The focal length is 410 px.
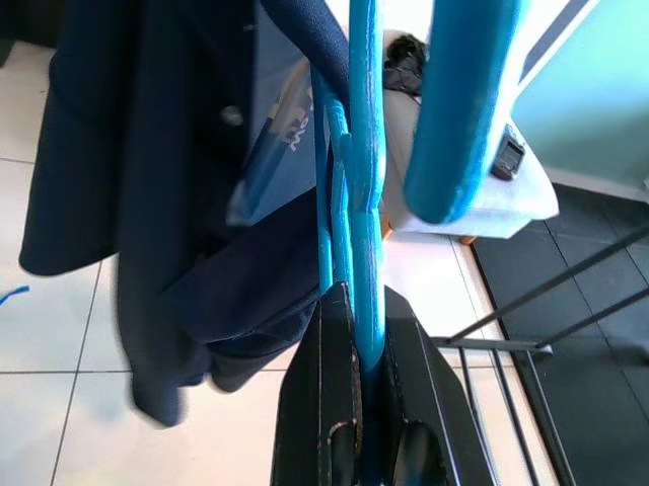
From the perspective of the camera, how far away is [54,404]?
82.3 centimetres

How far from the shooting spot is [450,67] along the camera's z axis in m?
0.074

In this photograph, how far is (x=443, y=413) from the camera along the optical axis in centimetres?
6.5

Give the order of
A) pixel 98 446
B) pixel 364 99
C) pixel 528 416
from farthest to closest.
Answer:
pixel 528 416 > pixel 98 446 > pixel 364 99

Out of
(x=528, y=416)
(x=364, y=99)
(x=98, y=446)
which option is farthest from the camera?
(x=528, y=416)

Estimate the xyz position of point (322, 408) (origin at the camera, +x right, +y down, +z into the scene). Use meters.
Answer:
(0.000, 0.027, 0.064)

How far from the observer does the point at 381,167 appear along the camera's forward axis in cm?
8.2

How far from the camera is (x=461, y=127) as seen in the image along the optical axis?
0.077 m

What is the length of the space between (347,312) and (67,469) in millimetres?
962

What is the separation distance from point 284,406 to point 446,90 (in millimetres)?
63

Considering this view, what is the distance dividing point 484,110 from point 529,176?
1233mm

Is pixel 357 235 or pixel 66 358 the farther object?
pixel 66 358

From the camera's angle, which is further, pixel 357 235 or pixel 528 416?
pixel 528 416

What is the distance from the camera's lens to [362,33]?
0.082 metres

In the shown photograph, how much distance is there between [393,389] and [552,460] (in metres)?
1.291

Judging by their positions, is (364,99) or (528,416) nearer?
(364,99)

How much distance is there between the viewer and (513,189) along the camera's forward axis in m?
1.109

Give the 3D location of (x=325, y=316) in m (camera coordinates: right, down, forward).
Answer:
(0.000, 0.016, 0.082)

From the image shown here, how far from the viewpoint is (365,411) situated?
0.235 feet

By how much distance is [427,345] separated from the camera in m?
0.078

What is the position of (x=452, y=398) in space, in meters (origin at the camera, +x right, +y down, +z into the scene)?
(0.021, 0.027, 0.068)
